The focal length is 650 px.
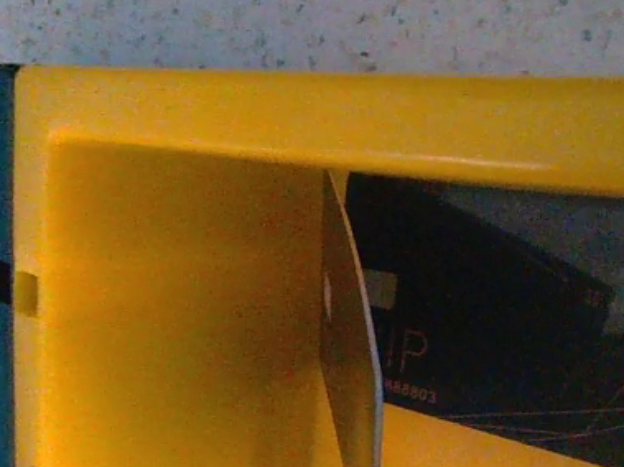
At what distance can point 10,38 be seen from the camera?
0.789 feet

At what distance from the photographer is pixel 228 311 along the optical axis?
133mm

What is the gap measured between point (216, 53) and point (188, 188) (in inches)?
3.09

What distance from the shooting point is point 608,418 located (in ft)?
0.395

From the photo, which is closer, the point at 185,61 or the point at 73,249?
the point at 73,249

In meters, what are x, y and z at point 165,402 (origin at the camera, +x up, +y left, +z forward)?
(-0.032, 0.028, 0.124)

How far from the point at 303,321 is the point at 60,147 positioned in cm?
7.3

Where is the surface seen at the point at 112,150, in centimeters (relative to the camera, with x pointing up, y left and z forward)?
(1.3, 3.1, 10.5)

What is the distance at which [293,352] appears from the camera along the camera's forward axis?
153 millimetres

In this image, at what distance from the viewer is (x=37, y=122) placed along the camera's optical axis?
10.0 cm

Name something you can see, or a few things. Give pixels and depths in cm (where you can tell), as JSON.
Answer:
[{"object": "dark card", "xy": [578, 337], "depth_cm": 12.4}, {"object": "thin card", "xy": [353, 354]}]

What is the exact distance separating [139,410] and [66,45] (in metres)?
0.147

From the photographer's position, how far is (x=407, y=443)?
14.9 cm

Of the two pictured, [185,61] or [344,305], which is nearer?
[344,305]

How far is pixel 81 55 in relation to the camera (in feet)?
0.716

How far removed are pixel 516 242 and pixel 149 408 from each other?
8.0 cm

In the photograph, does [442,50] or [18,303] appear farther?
[442,50]

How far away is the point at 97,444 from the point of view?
0.113 meters
